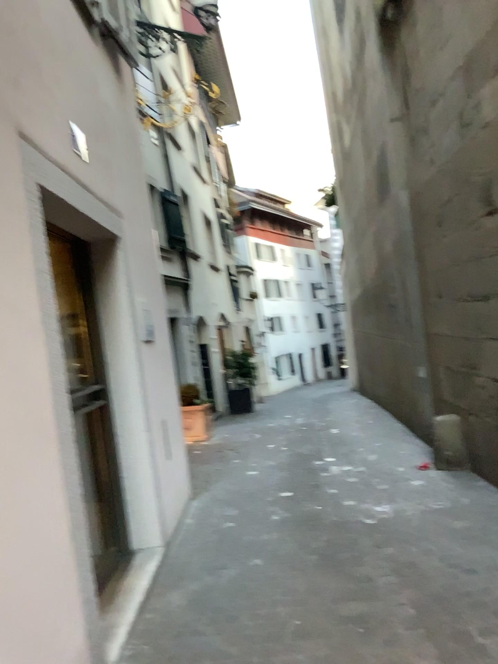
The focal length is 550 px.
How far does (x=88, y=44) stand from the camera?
11.2 feet

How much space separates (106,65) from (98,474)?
2817 millimetres

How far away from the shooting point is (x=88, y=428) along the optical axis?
11.8ft

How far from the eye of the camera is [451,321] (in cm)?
465

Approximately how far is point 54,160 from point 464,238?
3100 millimetres

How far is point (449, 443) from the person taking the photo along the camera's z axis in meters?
4.88

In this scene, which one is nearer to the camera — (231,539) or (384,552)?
(384,552)

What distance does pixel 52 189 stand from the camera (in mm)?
2445

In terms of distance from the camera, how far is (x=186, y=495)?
15.2ft

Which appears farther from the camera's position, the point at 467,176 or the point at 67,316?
the point at 467,176

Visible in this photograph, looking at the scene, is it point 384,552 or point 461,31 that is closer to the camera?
point 384,552

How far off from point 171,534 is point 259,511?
75cm

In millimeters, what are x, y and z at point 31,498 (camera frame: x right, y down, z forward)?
(-701, 560, 1790)

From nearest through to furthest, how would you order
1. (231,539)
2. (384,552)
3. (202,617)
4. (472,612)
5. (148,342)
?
(472,612)
(202,617)
(384,552)
(231,539)
(148,342)

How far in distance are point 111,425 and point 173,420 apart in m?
0.94

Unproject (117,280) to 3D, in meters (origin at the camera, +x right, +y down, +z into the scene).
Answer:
(-0.86, -0.29, 3.63)

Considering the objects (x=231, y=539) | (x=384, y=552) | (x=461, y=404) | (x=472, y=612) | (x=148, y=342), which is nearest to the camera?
(x=472, y=612)

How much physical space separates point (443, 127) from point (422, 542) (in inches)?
127

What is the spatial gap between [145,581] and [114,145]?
9.20ft

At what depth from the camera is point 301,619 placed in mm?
2605

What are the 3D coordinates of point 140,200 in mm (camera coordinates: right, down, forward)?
(-868, -1007, 4457)

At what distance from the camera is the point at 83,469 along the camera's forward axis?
338 cm

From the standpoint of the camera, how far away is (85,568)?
7.31ft
